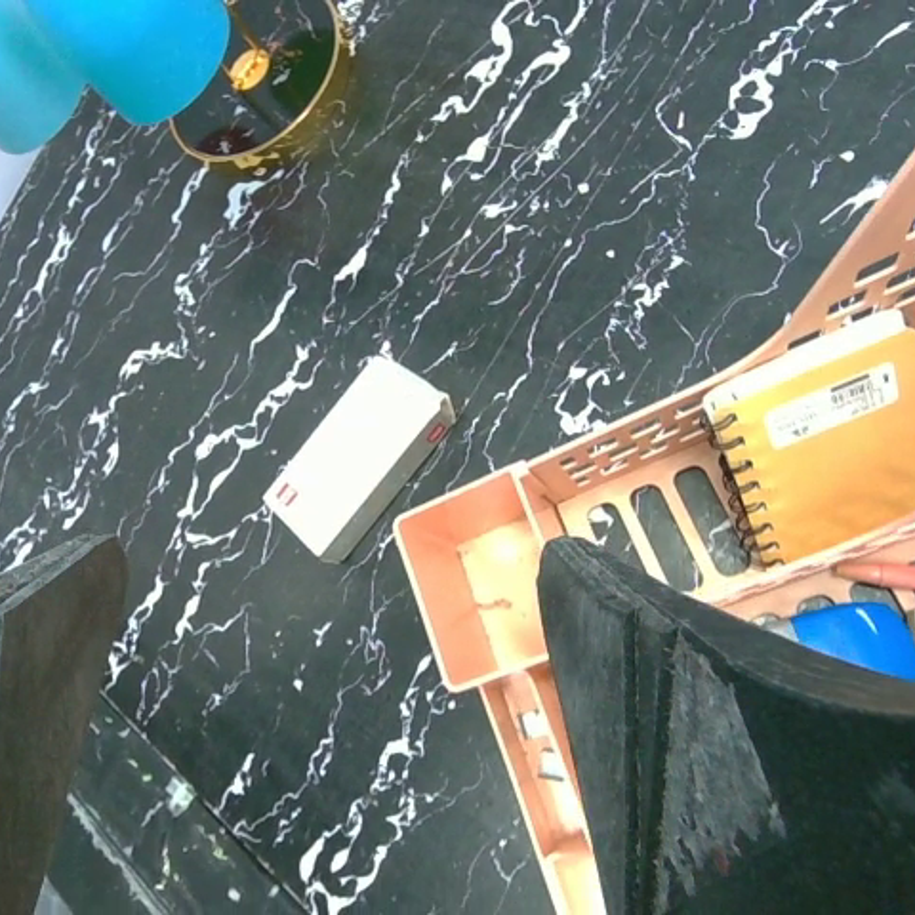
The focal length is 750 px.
the small white box at [391, 418] side relative to gripper (left/right) = Right
the notebook side relative to gripper (left/right) = Right
end effector to the notebook axial = 5 inches
